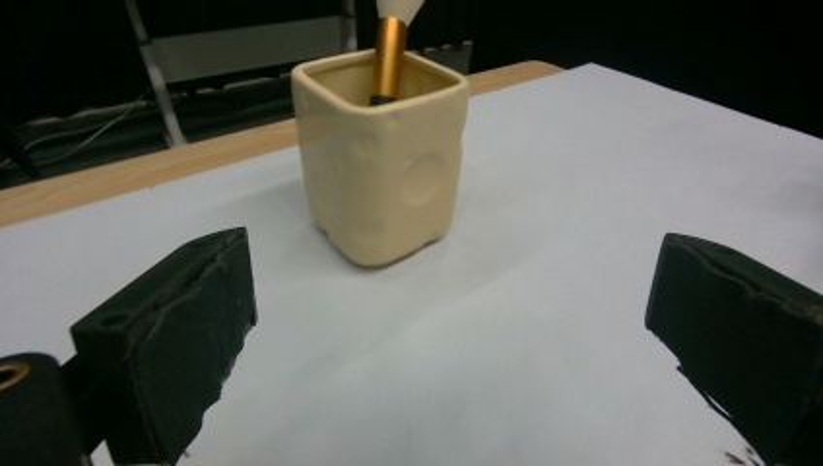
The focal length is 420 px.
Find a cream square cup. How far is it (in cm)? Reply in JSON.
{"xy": [381, 152], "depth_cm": 21.6}
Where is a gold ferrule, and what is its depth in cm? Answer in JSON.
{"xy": [389, 43], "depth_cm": 25.8}
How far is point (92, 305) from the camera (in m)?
0.244
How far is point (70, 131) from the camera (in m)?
1.688
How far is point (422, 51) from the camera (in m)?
2.528
